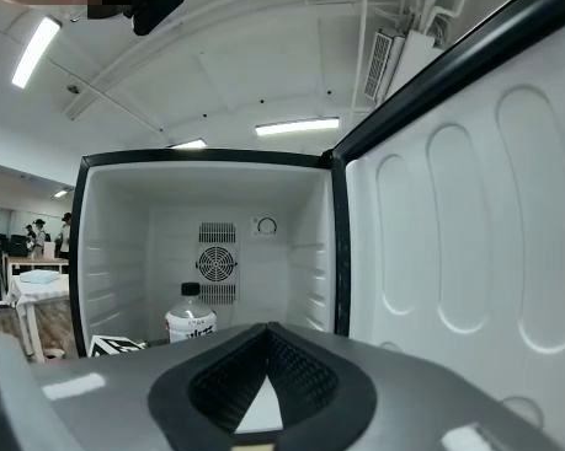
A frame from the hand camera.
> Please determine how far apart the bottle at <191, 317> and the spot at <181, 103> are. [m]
The segment joining the bottle at <191, 317> and the spot at <181, 103> has a length of 3.70 meters.
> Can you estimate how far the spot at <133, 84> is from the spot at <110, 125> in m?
From the spot at <110, 125> to the spot at <133, 84> it is 1.39 meters.
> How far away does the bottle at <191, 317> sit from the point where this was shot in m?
The photo places the bottle at <191, 317> at a depth of 0.24 meters.
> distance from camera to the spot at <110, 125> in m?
The distance from the camera to the spot at <110, 125> comes out to 2.64 meters.
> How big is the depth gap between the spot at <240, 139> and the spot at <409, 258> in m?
Taking the spot at <409, 258> as the reference, the spot at <240, 139> is farther away by 3.71 meters.
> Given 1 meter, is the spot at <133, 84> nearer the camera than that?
nope
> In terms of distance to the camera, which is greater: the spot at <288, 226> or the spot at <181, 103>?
Given the spot at <288, 226> and the spot at <181, 103>, the farther one from the lens is the spot at <181, 103>.
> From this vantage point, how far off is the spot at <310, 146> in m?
The spot at <310, 146> is at a depth of 4.05 meters.
